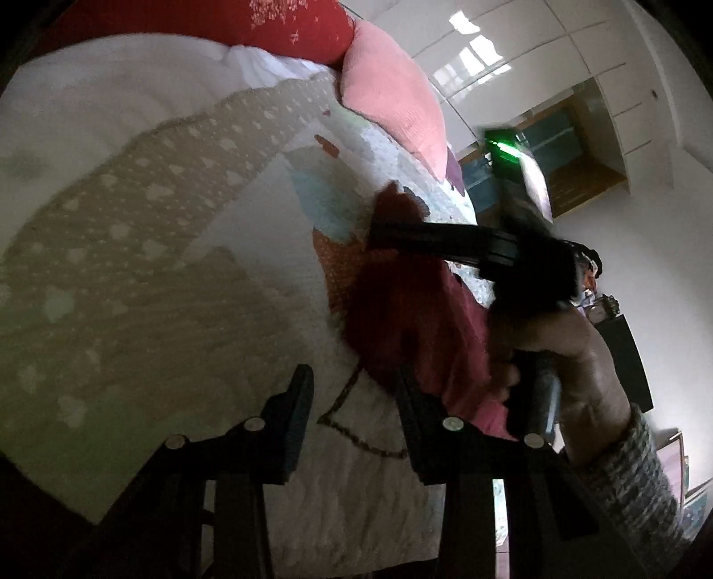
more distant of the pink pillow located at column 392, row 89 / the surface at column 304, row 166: The pink pillow located at column 392, row 89
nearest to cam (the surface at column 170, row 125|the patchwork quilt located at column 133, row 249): The patchwork quilt located at column 133, row 249
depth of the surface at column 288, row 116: 28.5 centimeters
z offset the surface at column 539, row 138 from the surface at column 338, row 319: 198.4 centimeters
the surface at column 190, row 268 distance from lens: 13.5 centimeters
